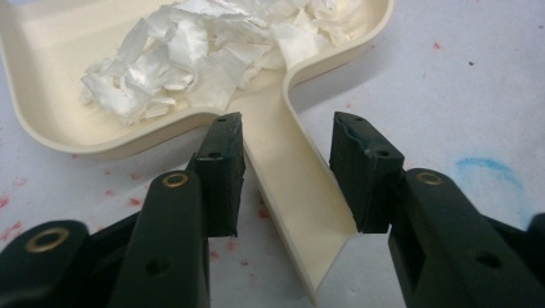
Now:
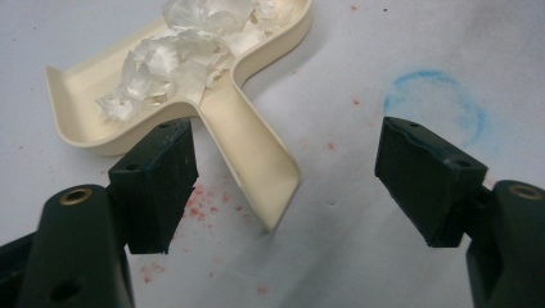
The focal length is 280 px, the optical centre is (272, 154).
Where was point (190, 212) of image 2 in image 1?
hidden
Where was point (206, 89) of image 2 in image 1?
[236, 89]
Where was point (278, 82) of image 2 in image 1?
[326, 113]
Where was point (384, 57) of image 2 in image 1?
[455, 126]
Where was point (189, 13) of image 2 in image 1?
out of view
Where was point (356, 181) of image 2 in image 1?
[386, 272]
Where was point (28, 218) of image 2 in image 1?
out of view
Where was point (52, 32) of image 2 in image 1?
out of view
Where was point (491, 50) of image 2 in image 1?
out of view
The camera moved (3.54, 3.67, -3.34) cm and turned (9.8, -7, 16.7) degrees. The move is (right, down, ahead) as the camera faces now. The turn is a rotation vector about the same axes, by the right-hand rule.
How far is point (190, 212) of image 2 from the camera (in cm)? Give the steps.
Same point in image 1: hidden, so can't triangulate
Depth by eye ~ 14.3 cm
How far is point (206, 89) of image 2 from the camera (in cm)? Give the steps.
Same point in image 1: (236, 89)
Lens distortion: small
Without the rotation = (236, 89) rotated by (-9.8, 7, -16.7) degrees = (261, 146)
Parallax in y = 146 - 89 = 57 px
Pixels from centre = 146 - 154 = -8 px
Depth = (focal length * move down - pixels from centre * move ahead) / parallax = (280 * 3.67 - (-8) * (-3.34)) / 57 = (1027.6 - 26.72) / 57 = 1000.88 / 57 = 17.6 cm
